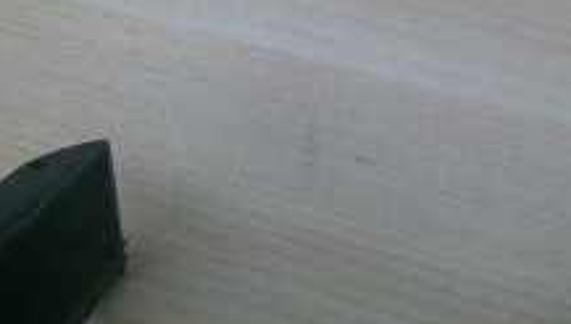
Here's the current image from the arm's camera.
depth from camera for the point at x=406, y=88
No need to be exact. Say it as you would aloud.
Eleven centimetres

Which sits further from the lens, the point at x=59, y=283 or the point at x=248, y=111?
The point at x=248, y=111

Now find how far the point at x=406, y=88 is from the point at x=17, y=61. No need to be exact. Say it as you would aloud.
Eight centimetres

